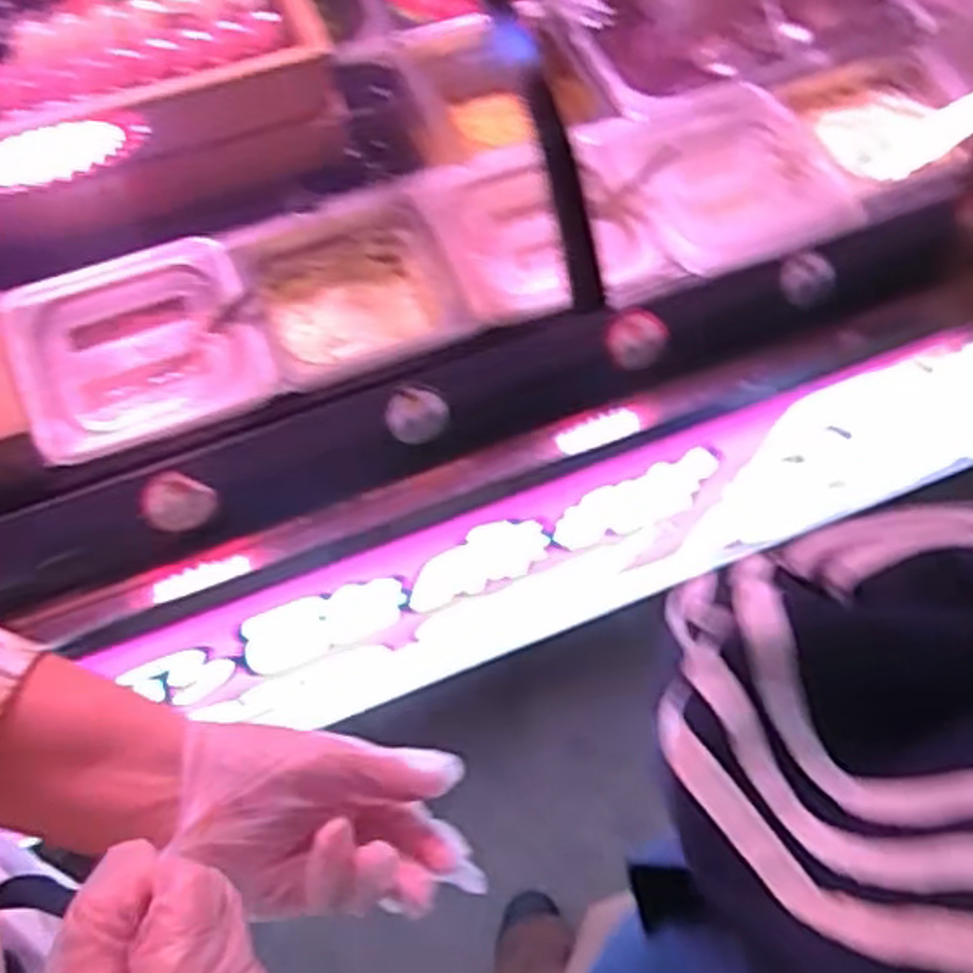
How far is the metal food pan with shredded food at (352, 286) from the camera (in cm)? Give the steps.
Edges: (248, 307), (439, 240)
Actual size ≈ 16.5 cm
Apparent size = √((439 − 248)² + (307 − 240)²) = 202 px
Focal length ≈ 1010 px
Depth = focal length × actual size ÷ apparent size = 1010 × 16.5 ÷ 202 = 82.5 cm
